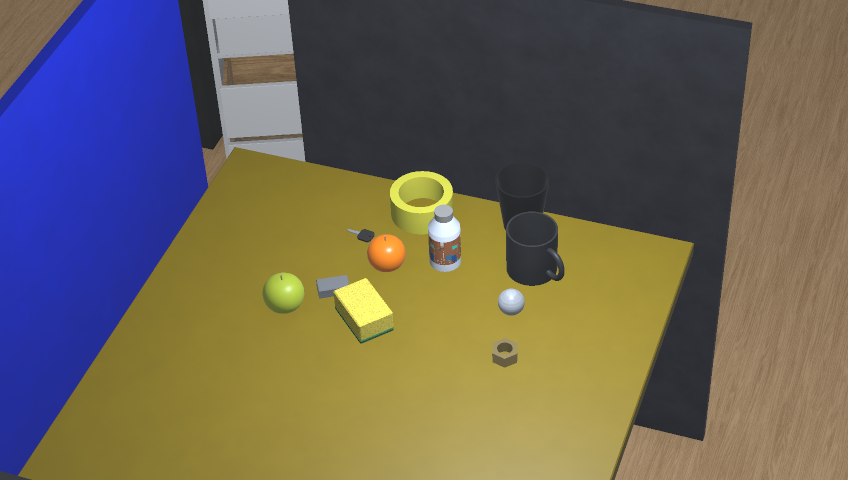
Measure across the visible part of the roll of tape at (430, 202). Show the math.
Physical size ≈ 10.3 cm
Edge pixels: (390, 202), (452, 202)
Size in the image = 452 - 390 = 62 px
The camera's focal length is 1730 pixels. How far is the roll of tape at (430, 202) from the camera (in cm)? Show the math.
Distance = focal length * physical size / size in the image = 1730 * 10.3 / 62 = 287.4 cm
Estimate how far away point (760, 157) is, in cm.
428.5
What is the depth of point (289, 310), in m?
2.75
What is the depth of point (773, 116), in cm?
439.8
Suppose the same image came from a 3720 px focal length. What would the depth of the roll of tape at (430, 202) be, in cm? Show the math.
Distance = focal length * physical size / size in the image = 3720 * 10.3 / 62 = 618.0 cm
